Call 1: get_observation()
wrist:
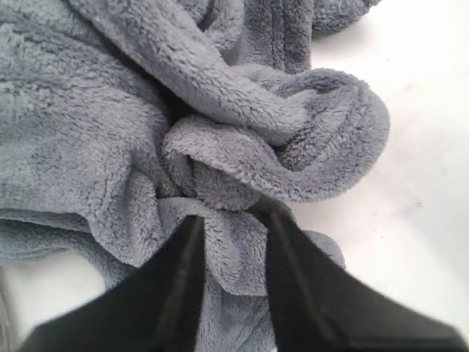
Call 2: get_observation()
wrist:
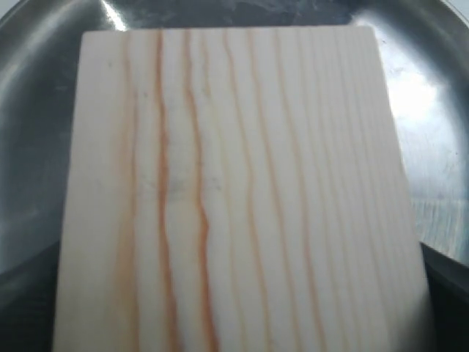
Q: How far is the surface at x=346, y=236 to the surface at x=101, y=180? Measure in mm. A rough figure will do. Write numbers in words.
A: fifty-five millimetres
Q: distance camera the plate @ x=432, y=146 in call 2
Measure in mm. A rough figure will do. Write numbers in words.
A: one hundred sixty-one millimetres
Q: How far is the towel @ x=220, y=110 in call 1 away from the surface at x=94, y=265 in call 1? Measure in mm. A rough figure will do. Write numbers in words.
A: one hundred twenty-three millimetres
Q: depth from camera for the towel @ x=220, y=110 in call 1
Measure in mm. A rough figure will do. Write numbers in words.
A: one hundred forty-three millimetres
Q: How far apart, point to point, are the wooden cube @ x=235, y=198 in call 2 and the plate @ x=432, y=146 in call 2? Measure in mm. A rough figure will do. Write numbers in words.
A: one hundred twenty millimetres
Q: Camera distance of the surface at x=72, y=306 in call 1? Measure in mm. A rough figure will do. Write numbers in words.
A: two hundred thirty-nine millimetres
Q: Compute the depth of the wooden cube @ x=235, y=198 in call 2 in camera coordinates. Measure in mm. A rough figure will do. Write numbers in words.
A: eighty millimetres
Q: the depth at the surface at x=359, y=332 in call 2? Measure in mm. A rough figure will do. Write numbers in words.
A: seventy-two millimetres
